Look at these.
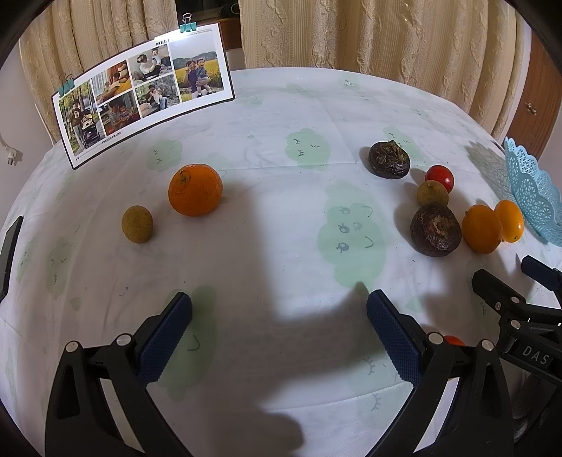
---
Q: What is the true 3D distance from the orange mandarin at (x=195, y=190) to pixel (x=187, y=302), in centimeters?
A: 6.9
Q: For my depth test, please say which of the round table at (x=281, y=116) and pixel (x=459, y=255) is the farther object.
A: round table at (x=281, y=116)
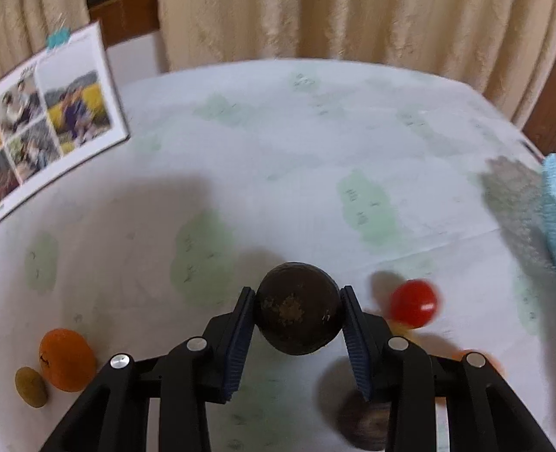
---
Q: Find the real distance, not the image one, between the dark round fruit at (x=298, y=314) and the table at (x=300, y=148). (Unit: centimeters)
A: 16.2
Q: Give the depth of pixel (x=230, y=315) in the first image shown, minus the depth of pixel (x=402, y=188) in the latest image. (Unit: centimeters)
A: -9.1
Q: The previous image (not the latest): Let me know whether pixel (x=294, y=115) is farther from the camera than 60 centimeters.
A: nope
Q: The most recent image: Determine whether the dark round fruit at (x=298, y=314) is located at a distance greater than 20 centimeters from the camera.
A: nope
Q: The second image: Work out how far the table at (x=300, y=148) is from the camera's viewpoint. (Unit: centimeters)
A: 22.6
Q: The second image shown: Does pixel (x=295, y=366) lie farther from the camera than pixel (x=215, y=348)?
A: yep
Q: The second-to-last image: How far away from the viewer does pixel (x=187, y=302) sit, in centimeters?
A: 10.2
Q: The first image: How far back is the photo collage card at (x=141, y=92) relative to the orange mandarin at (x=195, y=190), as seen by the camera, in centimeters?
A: 8.8
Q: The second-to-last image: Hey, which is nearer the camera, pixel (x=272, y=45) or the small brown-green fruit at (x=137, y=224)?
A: small brown-green fruit at (x=137, y=224)
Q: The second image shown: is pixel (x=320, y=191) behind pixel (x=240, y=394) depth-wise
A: yep
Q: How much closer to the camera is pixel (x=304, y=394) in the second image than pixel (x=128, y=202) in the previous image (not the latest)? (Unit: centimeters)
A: 4.7
